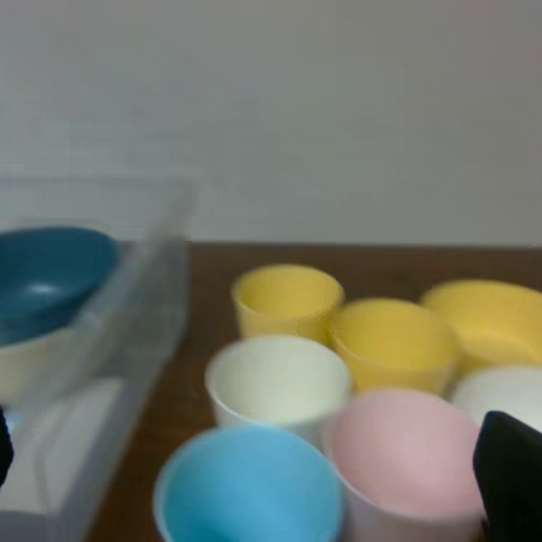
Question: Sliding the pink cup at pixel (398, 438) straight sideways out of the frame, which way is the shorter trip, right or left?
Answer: right

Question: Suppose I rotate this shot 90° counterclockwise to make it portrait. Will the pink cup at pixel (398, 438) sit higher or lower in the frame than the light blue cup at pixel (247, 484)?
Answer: higher

